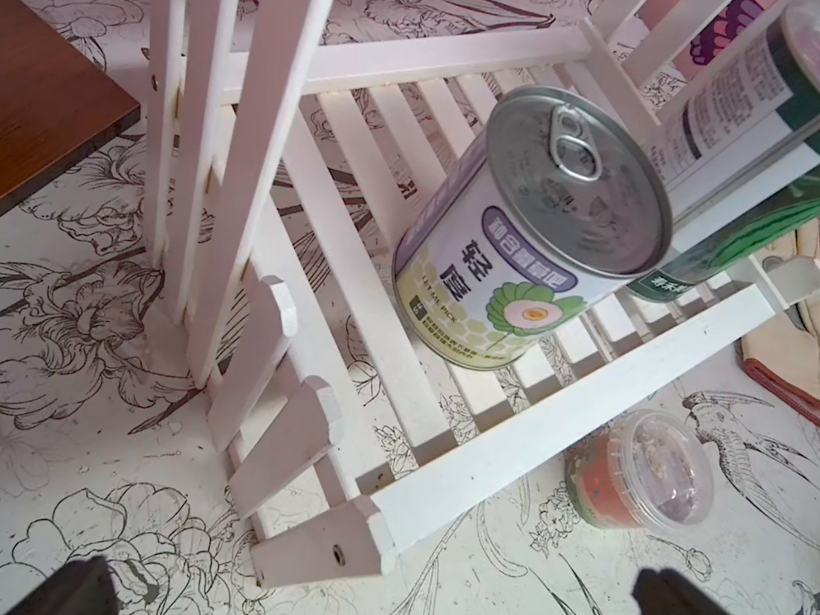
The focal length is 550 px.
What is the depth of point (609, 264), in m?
0.177
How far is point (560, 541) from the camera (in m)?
0.364
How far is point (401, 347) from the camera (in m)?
0.231
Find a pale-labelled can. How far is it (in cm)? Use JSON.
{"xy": [804, 114], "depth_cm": 20.4}
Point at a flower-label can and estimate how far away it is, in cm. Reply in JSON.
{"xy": [541, 223], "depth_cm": 17.2}
